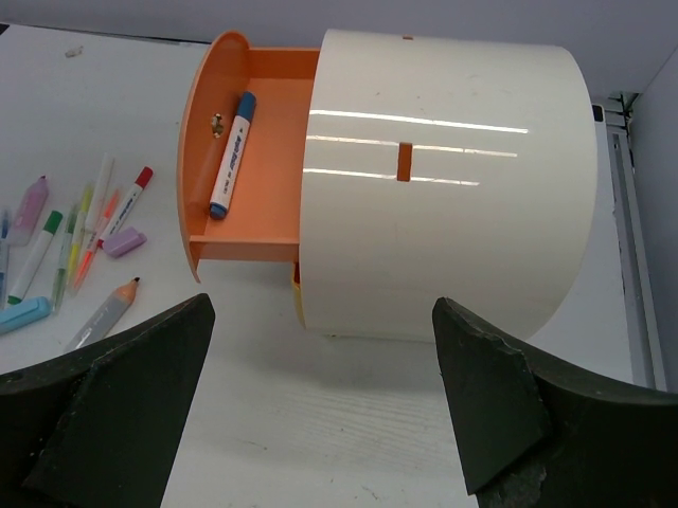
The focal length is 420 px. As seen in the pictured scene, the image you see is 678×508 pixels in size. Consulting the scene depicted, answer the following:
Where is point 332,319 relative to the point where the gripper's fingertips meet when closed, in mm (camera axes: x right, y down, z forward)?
(1, 25, 142)

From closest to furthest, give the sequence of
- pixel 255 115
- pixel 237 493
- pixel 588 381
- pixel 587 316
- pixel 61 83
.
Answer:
1. pixel 588 381
2. pixel 255 115
3. pixel 237 493
4. pixel 587 316
5. pixel 61 83

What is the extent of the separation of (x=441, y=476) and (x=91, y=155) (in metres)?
0.581

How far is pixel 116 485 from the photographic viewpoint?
87 mm

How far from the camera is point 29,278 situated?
18.58 inches

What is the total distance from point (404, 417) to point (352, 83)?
0.975 ft

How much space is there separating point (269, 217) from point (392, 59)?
12.8 cm

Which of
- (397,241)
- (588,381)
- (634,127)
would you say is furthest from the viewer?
(634,127)

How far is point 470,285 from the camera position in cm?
25.1

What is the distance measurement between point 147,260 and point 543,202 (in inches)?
16.57

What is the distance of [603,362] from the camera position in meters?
0.412

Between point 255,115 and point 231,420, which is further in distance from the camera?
point 231,420

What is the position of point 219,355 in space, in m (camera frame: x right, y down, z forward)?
(-0.122, 0.097, 0.424)

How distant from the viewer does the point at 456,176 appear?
228 millimetres

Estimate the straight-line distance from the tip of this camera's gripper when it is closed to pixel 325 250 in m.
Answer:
0.095

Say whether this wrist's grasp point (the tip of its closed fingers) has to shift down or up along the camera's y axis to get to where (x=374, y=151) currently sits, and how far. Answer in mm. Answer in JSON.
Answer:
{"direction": "up", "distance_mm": 77}

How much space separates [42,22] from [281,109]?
0.692 meters

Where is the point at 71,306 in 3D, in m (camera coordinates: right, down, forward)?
(-0.296, 0.051, 0.455)

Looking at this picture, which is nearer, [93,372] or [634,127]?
[93,372]

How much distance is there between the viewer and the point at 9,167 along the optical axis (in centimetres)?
55.6

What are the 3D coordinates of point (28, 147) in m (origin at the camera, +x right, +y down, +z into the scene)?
(-0.436, -0.158, 0.574)

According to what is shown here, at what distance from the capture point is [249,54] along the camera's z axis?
13.45 inches

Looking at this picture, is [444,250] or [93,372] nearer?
[93,372]

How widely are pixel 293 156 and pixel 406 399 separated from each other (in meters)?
0.249

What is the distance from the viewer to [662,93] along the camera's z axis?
55.5 cm

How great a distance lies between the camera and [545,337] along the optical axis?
42.5 centimetres

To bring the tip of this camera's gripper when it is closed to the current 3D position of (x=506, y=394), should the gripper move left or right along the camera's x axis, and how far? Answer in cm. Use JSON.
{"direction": "right", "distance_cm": 4.2}
